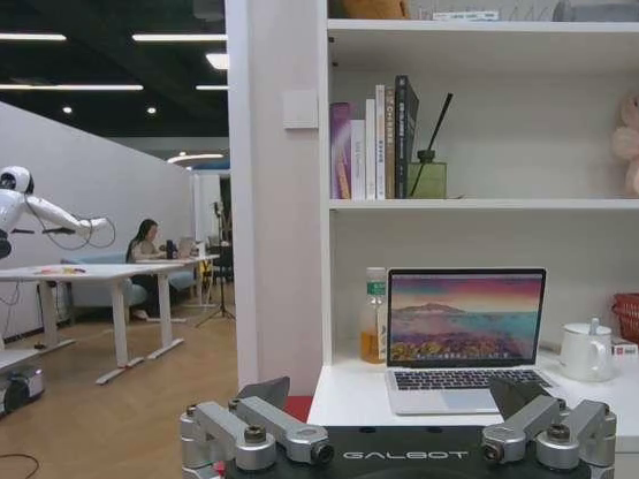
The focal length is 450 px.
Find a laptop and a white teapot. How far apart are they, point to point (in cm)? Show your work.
Laptop: pixel (461, 339), depth: about 88.4 cm
White teapot: pixel (587, 351), depth: about 83.5 cm
Offset in the image plane: about 22.6 cm
Depth offset = 88.4 - 83.5 = 4.9 cm
Straight-line distance = sqrt(offset in the image plane^2 + depth offset^2) = sqrt(22.6^2 + 4.9^2) = 23.1 cm
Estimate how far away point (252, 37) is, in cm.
110.8
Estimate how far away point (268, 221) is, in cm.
116.4
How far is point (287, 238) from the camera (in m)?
1.170
